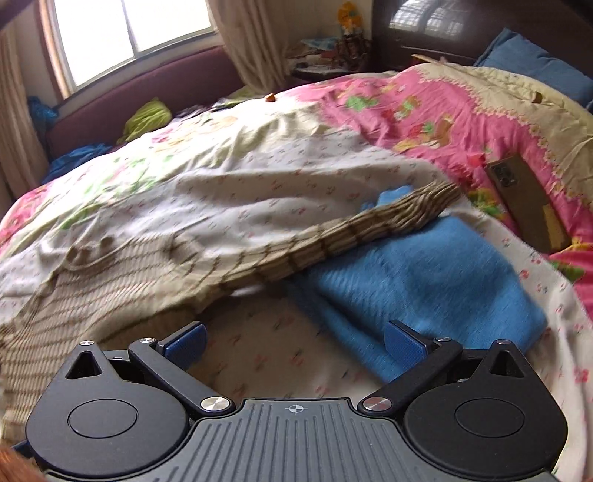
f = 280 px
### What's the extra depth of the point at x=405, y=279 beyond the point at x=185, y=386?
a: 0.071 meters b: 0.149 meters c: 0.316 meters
b

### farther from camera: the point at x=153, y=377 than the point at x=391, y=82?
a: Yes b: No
b

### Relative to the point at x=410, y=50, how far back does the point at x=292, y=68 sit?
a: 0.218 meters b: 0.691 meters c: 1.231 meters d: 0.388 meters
b

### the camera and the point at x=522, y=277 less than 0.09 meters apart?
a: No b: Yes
a

